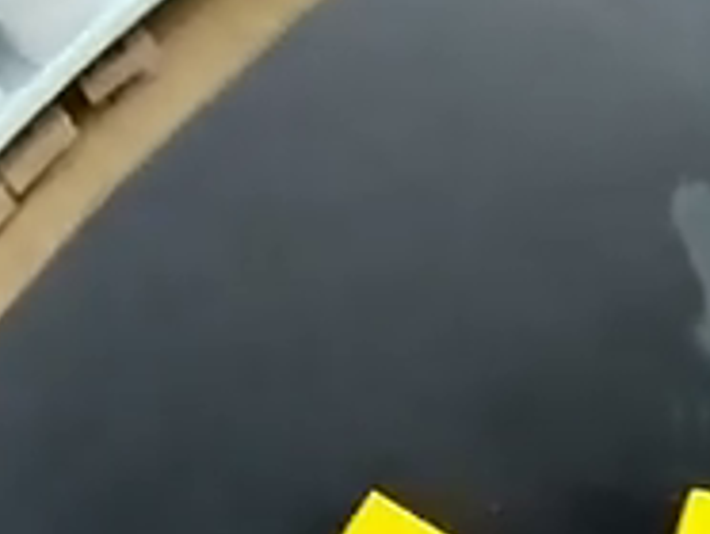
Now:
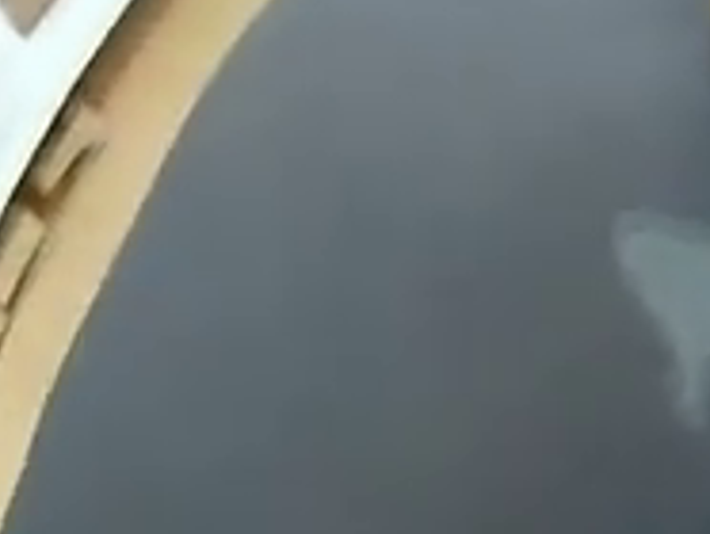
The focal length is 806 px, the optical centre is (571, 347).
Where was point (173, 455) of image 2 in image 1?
[208, 282]
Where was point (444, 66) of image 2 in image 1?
[554, 25]
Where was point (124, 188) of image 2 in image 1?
[163, 123]
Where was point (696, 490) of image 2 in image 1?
[700, 417]
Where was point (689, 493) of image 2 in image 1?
[693, 419]
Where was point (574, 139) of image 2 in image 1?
[655, 109]
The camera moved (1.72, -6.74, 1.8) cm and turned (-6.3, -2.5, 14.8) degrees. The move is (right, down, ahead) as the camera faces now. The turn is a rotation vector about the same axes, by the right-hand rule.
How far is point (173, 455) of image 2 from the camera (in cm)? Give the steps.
In image 1: (208, 282)
Lens distortion: too large to triangulate
Depth ≈ 29.5 cm
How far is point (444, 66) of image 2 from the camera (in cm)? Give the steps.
In image 1: (554, 25)
Lens distortion: too large to triangulate
Depth ≈ 32.9 cm
